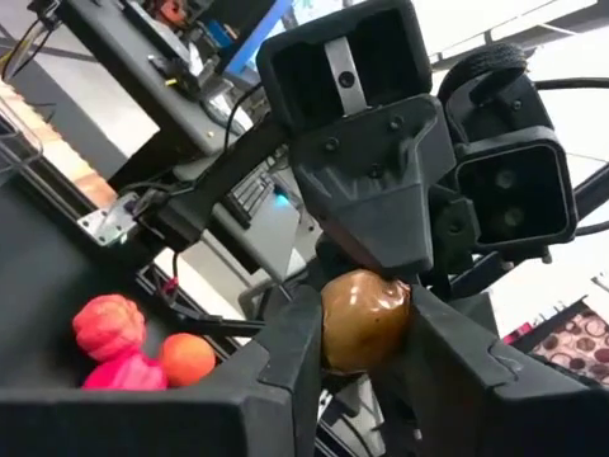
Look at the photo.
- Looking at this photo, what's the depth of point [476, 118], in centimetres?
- Roughly 22.5 cm.
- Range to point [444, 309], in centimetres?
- Approximately 8.9 cm.
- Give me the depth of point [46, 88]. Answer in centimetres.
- 245.1 cm or so.
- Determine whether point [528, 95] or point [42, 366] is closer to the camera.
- Point [528, 95] is closer to the camera.
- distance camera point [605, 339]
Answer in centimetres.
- Close to 227.0 cm.
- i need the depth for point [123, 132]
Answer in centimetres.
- Roughly 280.5 cm.
